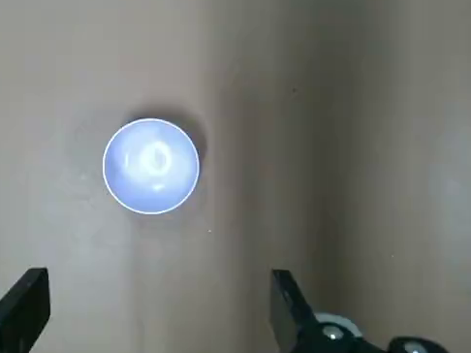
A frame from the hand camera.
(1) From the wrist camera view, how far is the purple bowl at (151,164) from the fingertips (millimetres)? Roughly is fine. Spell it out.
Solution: four hundred fourteen millimetres
